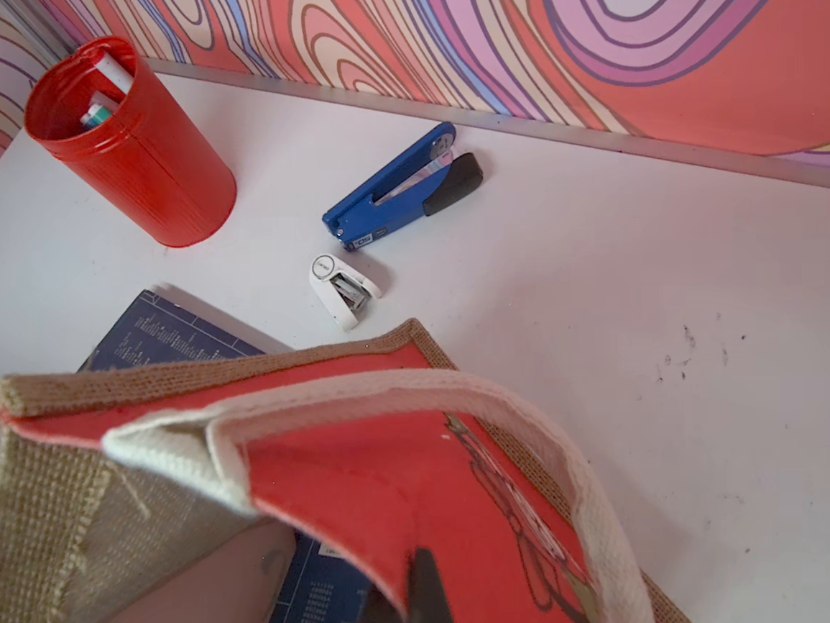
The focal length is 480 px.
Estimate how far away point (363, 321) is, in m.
0.440
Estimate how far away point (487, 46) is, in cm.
46.9
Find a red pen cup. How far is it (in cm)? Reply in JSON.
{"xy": [144, 157], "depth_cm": 41.5}
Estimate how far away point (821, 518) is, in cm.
32.4
